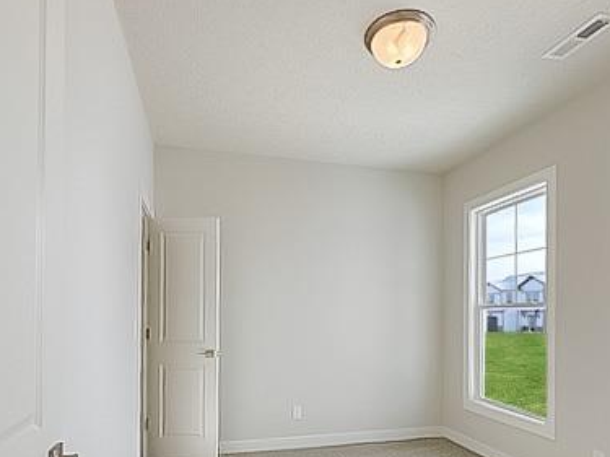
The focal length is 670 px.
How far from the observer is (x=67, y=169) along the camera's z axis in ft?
6.56

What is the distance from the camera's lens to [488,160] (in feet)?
18.0

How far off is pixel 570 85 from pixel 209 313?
2931mm

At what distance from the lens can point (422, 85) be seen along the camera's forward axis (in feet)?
13.4

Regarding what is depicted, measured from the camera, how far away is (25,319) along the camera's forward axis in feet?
3.60

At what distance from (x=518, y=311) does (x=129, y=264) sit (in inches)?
119

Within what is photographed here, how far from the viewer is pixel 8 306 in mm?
1017

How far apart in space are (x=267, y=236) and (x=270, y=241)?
51 mm

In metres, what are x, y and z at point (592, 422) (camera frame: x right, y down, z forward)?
(1.69, 1.14, 4.04)

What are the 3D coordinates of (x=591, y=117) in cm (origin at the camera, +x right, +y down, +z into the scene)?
(174, -67, 413)

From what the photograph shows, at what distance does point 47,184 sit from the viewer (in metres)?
1.25

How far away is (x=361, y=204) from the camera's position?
614cm

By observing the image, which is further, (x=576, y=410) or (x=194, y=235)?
(x=194, y=235)

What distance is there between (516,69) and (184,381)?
321 centimetres

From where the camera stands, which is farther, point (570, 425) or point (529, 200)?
point (529, 200)

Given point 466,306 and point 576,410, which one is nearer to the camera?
point 576,410

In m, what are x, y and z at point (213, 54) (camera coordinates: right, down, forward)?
(-0.49, -0.94, 3.59)

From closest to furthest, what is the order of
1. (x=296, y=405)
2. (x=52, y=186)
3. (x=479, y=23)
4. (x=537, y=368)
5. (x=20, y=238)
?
(x=20, y=238) < (x=52, y=186) < (x=479, y=23) < (x=537, y=368) < (x=296, y=405)

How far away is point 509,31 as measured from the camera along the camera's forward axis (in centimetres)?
333

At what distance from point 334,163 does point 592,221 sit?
2.49 meters

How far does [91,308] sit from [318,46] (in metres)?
1.82

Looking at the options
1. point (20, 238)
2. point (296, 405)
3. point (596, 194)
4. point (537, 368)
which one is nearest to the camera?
point (20, 238)

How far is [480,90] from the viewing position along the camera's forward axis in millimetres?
4131
